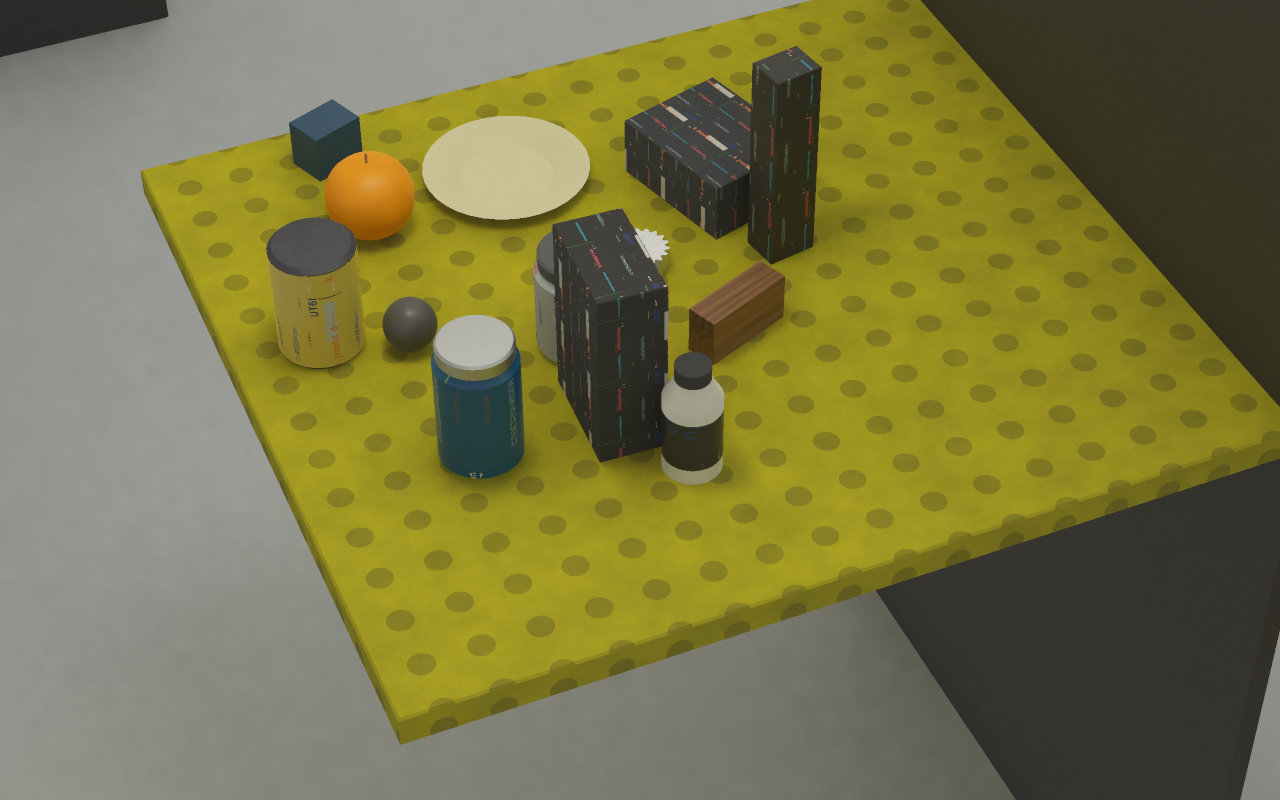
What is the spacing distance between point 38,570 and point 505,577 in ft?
4.376

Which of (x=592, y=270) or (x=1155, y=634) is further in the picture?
(x=1155, y=634)

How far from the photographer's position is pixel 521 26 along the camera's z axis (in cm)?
406.3

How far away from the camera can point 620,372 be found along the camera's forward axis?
2092 mm

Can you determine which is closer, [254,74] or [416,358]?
[416,358]

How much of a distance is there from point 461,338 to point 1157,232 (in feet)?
2.091

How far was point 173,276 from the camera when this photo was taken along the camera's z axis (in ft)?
11.932

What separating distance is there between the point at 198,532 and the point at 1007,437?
140.0 cm

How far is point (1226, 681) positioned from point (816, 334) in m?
0.516

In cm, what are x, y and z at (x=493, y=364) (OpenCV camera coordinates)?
(-11.3, -2.7, 205.8)

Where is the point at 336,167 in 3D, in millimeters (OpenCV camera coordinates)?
(-266, -204, 2333)

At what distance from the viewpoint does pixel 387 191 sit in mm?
2313

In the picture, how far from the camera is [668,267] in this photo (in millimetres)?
2328

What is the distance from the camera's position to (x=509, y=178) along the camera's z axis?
2.416 metres

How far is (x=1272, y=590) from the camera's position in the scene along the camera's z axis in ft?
7.526

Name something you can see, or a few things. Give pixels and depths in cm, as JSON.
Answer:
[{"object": "box", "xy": [783, 153], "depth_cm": 225.3}, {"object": "block", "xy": [736, 312], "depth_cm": 222.2}]

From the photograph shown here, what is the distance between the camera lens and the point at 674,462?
212.2 centimetres
